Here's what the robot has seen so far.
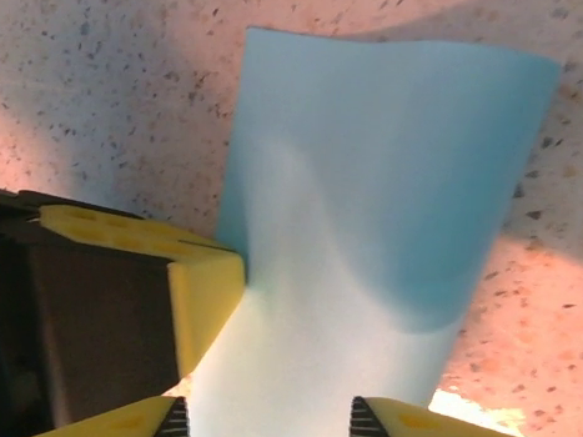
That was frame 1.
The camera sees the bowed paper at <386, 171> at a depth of 13.4 centimetres.
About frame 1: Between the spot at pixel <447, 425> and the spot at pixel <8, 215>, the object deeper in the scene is the spot at pixel <8, 215>.
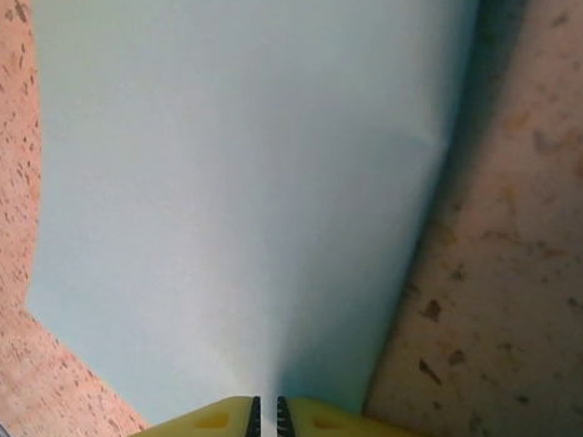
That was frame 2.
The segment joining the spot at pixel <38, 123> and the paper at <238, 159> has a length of 6.7 centimetres.
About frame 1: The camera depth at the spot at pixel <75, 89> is 18.3 centimetres.
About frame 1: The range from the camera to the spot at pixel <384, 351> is 14.4 centimetres.
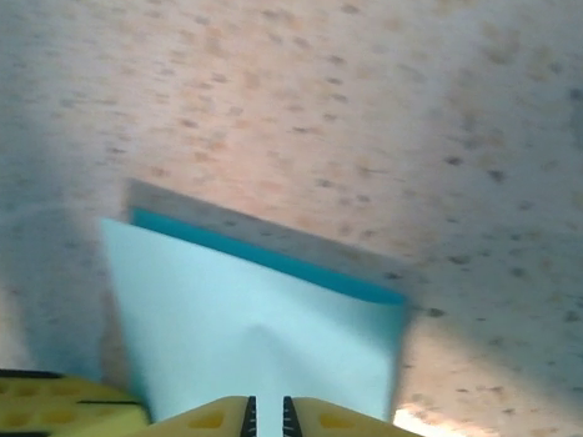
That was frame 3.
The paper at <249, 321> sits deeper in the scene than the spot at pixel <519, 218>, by 4.1 centimetres.
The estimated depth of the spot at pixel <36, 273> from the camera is 19.5 centimetres.
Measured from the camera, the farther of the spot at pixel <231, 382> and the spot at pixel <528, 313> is the spot at pixel <231, 382>.
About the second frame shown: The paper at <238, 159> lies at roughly 8.1 centimetres from the camera.
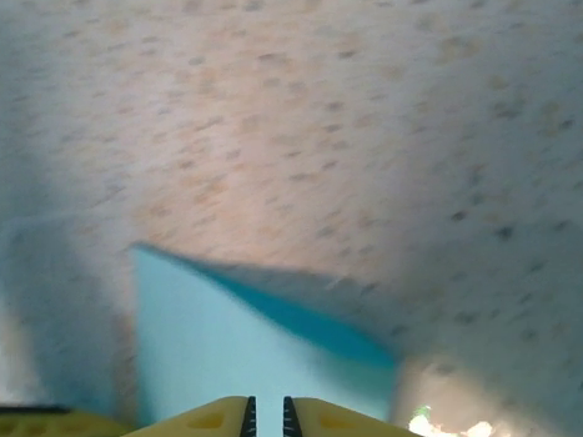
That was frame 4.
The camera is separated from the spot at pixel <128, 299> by 16.0 centimetres.
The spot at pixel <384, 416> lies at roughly 11.0 centimetres from the camera.
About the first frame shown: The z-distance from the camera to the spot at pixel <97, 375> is 11.9 centimetres.
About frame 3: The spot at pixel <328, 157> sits 11.4 centimetres from the camera.
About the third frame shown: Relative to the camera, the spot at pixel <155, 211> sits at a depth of 14.9 centimetres.
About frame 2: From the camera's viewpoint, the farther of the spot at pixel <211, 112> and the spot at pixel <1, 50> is the spot at pixel <1, 50>.
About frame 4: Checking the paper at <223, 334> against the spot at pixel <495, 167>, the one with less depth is the spot at pixel <495, 167>.
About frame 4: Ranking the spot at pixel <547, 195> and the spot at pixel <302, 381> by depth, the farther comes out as the spot at pixel <302, 381>.
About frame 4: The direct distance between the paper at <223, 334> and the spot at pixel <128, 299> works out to 4.4 centimetres.
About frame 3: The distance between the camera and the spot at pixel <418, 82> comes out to 10.0 centimetres.
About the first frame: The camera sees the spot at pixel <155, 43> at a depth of 16.3 centimetres.
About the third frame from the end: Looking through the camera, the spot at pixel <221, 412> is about 7.9 centimetres away.
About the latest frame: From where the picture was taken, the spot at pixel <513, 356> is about 9.2 centimetres away.
